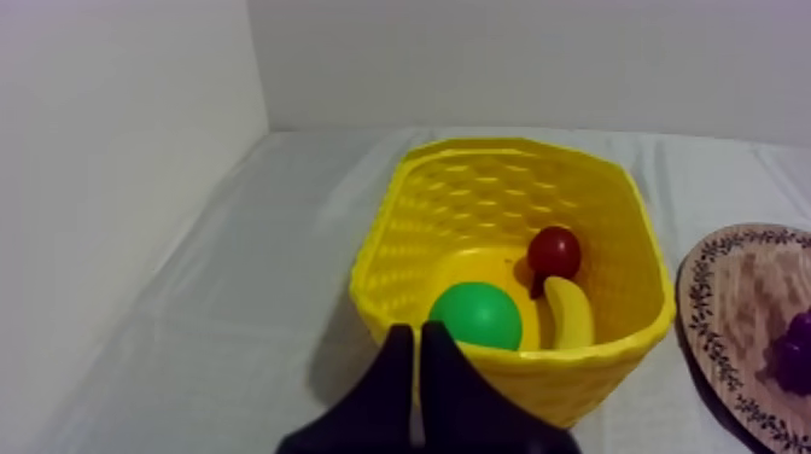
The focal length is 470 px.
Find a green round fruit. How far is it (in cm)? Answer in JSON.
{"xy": [479, 315], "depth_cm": 30.8}
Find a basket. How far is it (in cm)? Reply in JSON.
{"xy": [519, 151], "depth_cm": 39.1}
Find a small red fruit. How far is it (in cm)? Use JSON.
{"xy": [554, 251], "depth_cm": 37.5}
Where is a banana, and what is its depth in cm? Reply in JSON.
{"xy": [570, 313], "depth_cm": 33.6}
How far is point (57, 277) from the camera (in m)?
0.338
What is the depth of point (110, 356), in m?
0.379
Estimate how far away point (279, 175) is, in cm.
61.6
